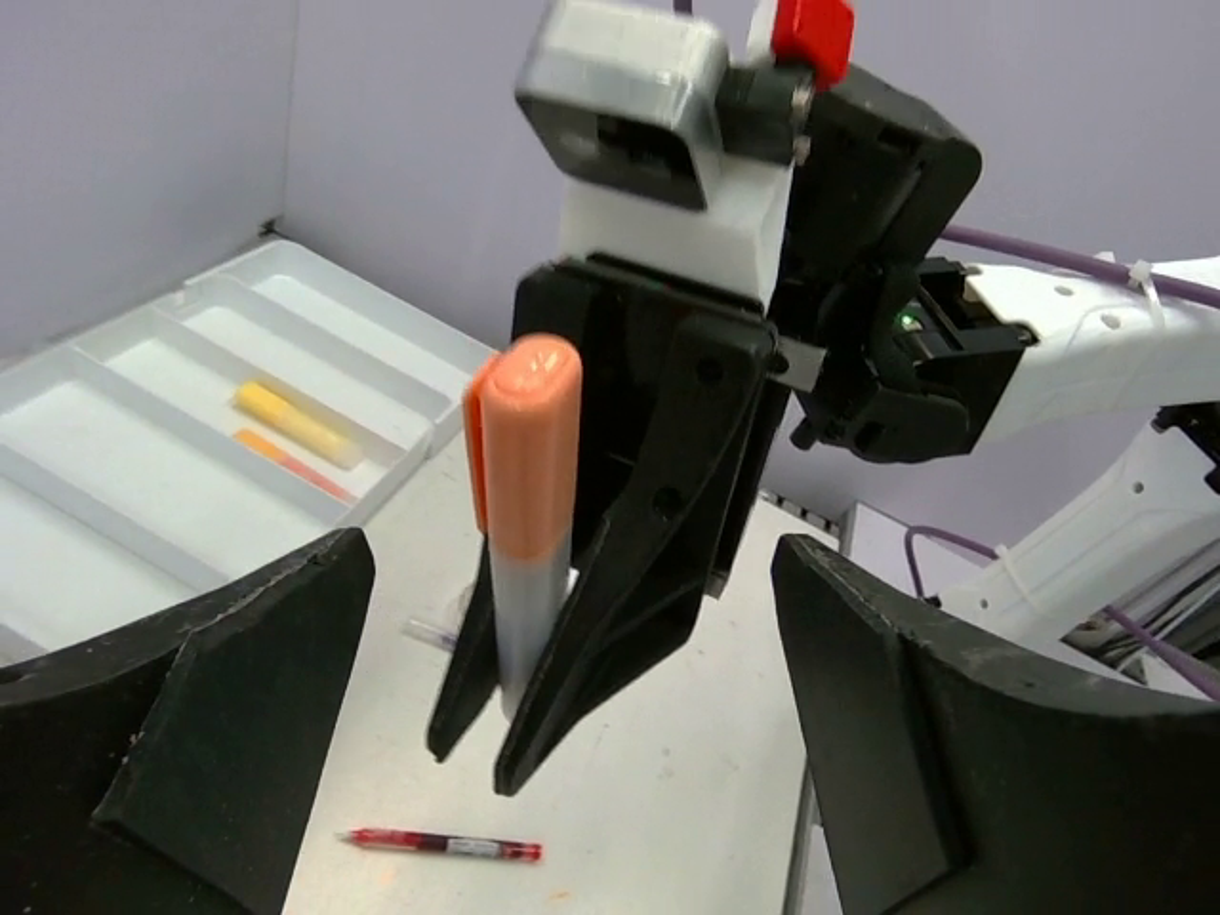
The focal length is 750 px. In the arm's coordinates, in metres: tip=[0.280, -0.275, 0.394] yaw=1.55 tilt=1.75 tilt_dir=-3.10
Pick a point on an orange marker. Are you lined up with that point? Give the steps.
Orange marker: pixel (523, 401)
Going straight down, the gripper lands at: (550, 591)
Gap right in the picture ≈ -0.018 m
Gap up in the picture ≈ -0.001 m
Picture right, in the arm's axes = (cos(yaw), sin(yaw)) = (cos(1.55), sin(1.55)) = (0.021, 1.000)
Picture up, in the arm's axes = (-sin(yaw), cos(yaw)) = (-1.000, 0.021)
Move = gap right × picture right + gap up × picture up = -0.018 × (0.021, 1.000) + (-0.001) × (-1.000, 0.021) = (0.001, -0.018) m
Target = tip + move = (0.280, -0.275) + (0.001, -0.018) = (0.281, -0.293) m
Length of the move = √(0.001² + (-0.018)²) = 0.018 m
Lined up (within 0.02 m)? 0.018 < 0.02, so yes
